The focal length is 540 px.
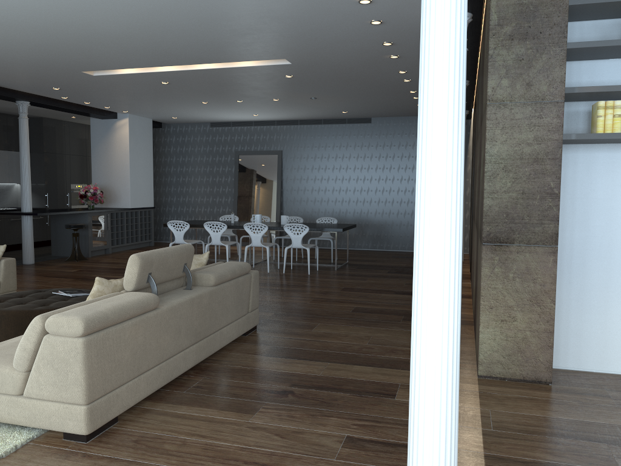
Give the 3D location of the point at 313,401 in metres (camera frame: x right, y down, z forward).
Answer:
(0.02, 1.11, 3.53)

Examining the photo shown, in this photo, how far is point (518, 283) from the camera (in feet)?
12.7

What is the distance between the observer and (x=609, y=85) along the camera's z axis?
362cm

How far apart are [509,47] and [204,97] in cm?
681

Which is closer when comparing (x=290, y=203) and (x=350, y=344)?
(x=350, y=344)

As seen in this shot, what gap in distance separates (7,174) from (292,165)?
20.8ft

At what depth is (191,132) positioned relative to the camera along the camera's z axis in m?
13.3

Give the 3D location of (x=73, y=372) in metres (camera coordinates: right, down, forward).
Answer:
(-1.28, 0.75, 2.90)

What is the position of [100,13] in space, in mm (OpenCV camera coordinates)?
(-1942, -2032, 4985)

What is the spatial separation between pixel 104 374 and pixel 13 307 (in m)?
2.12

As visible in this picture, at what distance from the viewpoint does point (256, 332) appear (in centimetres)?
521

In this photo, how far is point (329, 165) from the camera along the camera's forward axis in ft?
40.8

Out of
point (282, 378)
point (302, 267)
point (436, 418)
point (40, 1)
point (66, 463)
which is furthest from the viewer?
point (302, 267)

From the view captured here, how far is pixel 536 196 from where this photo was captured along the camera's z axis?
379 cm

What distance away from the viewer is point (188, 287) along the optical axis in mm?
4258

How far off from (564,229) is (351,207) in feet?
27.4

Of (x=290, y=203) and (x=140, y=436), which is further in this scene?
(x=290, y=203)

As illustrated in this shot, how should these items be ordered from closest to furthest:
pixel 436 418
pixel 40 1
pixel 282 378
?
pixel 436 418 < pixel 282 378 < pixel 40 1

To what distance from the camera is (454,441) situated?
1.97 meters

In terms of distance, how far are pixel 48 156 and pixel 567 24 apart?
38.9 ft

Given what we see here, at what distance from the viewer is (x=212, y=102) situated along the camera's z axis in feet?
33.3

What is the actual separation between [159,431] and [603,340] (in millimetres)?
3286

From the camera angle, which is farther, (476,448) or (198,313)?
(198,313)
